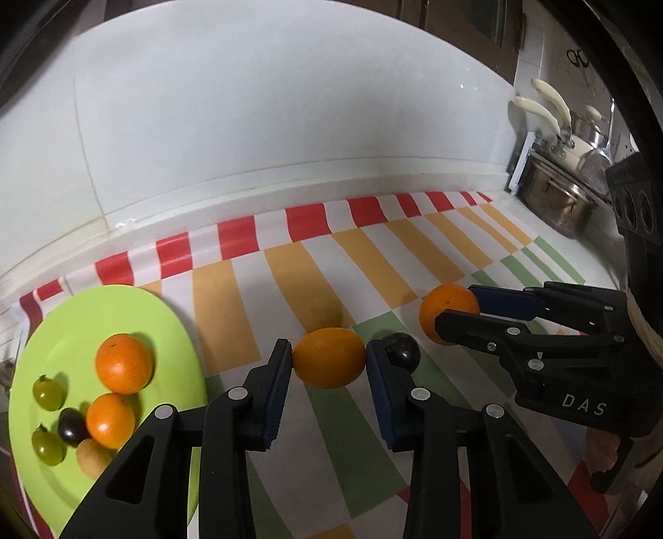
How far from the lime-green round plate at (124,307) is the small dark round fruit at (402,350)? ~8.0 in
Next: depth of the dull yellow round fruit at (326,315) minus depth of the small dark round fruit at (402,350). The dull yellow round fruit at (326,315) is 1.7 in farther back.
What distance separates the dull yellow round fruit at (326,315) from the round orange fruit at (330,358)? Somewhere around 2.9 in.
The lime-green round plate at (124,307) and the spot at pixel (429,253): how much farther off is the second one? by 4.0 in
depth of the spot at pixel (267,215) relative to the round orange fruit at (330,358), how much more By about 5.0 in.
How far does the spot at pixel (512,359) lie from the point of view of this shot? Around 3.3 in.
